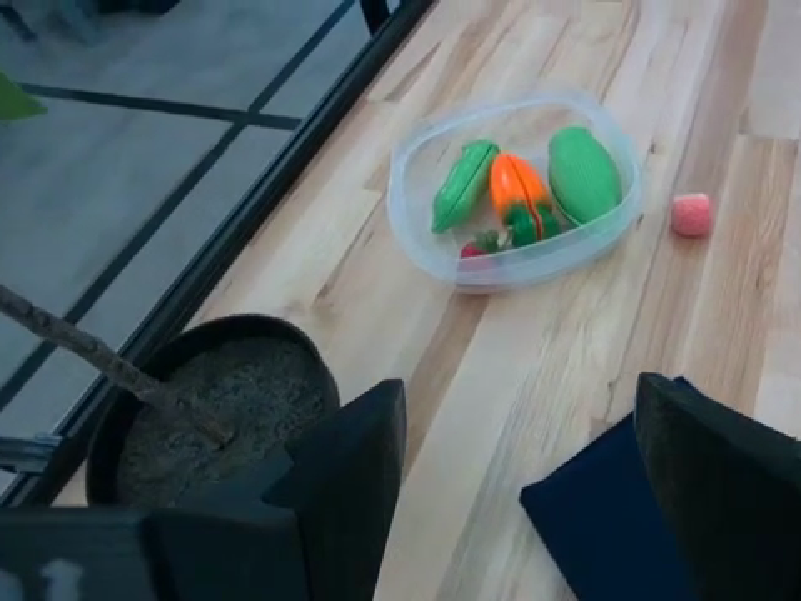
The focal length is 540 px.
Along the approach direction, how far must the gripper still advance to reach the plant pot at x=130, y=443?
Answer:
roughly 13.6 centimetres
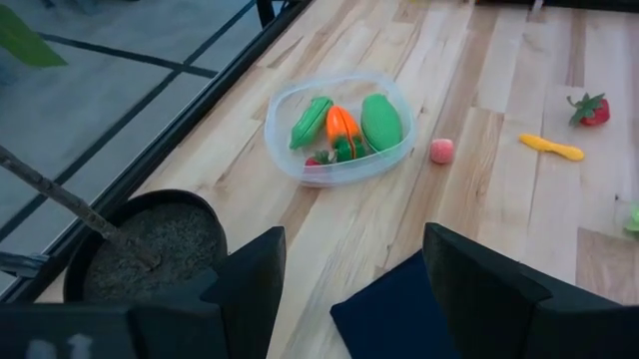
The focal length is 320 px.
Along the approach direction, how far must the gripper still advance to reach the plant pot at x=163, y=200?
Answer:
roughly 17.1 centimetres
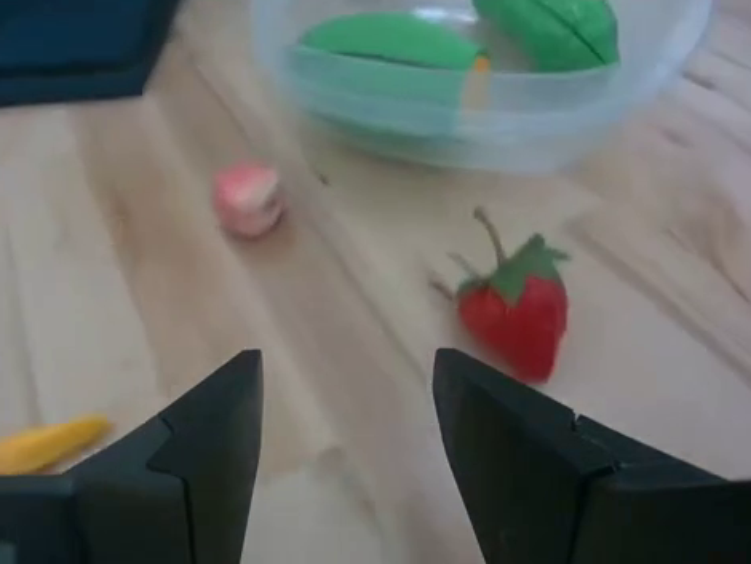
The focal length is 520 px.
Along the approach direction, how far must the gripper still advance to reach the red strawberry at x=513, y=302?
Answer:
roughly 4.1 centimetres
